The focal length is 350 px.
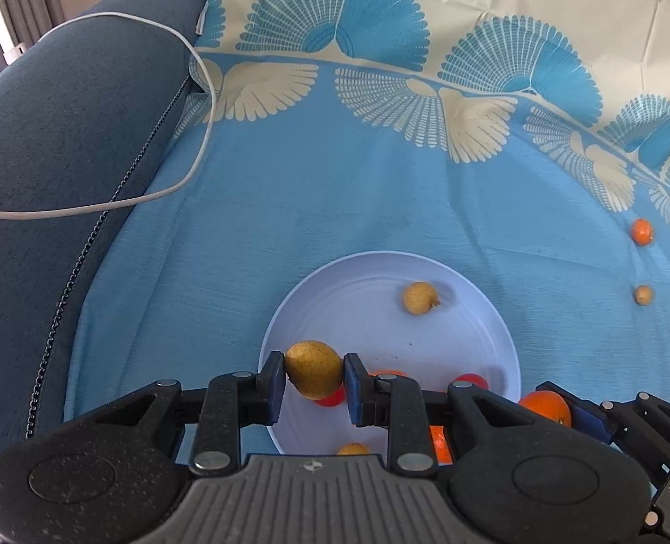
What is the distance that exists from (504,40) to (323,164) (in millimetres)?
338

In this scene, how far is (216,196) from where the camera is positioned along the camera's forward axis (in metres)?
0.30

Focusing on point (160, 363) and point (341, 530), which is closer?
point (341, 530)

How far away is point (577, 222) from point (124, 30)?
0.55m

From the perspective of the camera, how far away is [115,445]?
0.06m

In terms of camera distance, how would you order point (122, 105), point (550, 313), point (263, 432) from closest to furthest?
point (263, 432), point (122, 105), point (550, 313)

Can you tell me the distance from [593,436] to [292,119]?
402 mm

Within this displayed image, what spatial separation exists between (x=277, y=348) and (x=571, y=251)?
33.3cm

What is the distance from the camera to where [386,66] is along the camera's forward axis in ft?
1.36

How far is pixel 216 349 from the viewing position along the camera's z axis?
0.24 m

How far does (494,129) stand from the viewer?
393 mm

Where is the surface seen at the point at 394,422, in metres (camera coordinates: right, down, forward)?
(0.015, 0.036, 0.077)

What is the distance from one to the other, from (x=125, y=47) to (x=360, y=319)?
33.5cm

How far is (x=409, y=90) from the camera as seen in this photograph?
1.335 feet

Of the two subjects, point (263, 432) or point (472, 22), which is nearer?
point (263, 432)

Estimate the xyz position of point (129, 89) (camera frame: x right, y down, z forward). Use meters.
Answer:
(-0.187, -0.171, 0.245)

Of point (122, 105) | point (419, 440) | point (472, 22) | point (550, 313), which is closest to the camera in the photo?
point (419, 440)

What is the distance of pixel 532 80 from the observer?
39.1 cm

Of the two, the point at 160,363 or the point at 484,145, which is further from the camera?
the point at 484,145

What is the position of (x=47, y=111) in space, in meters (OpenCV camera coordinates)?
(-0.212, -0.122, 0.169)

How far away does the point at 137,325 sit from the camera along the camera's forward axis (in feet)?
0.77

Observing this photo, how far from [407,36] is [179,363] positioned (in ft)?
1.53

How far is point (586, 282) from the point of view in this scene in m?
0.31
